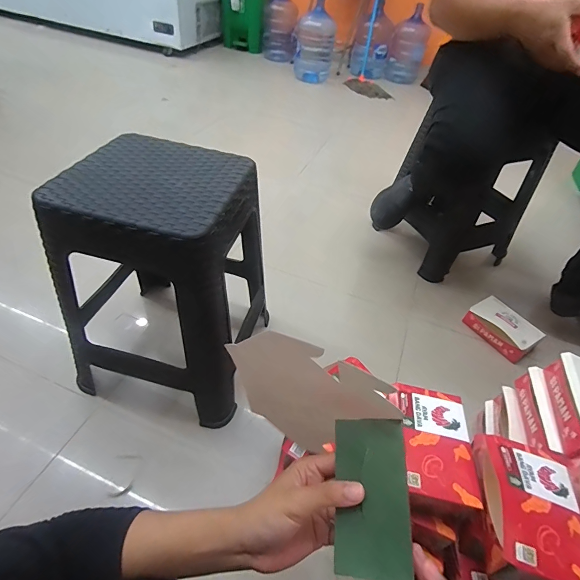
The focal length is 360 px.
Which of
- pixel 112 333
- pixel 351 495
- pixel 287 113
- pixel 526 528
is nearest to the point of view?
pixel 351 495

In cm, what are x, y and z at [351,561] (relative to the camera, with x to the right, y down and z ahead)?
(4.5, 19.6, 26.3)

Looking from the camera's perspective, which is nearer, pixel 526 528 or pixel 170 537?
pixel 170 537

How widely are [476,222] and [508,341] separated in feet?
1.163

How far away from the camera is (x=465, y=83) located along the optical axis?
0.958m

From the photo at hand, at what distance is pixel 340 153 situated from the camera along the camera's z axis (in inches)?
70.39

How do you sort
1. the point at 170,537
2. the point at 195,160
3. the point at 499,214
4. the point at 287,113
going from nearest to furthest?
the point at 170,537
the point at 195,160
the point at 499,214
the point at 287,113

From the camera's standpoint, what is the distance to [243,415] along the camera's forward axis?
811 mm

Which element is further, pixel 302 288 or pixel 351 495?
pixel 302 288

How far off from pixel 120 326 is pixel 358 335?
70.3 cm

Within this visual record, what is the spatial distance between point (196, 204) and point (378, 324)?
2.568 feet

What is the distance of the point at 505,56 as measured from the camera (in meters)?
0.885

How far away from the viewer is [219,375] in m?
0.707

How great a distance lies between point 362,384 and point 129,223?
15.32 inches

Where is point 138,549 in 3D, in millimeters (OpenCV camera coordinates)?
(-130, 224, 313)

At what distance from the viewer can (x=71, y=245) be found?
1.844ft

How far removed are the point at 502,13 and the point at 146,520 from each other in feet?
3.354

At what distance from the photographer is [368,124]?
221.8cm

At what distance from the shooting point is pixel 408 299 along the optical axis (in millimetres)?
1177

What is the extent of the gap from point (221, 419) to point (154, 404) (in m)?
0.162

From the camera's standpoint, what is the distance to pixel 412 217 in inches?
46.32

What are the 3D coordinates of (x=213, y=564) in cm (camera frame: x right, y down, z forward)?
(-6.5, 23.1, 30.6)

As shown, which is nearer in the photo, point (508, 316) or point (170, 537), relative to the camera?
point (170, 537)
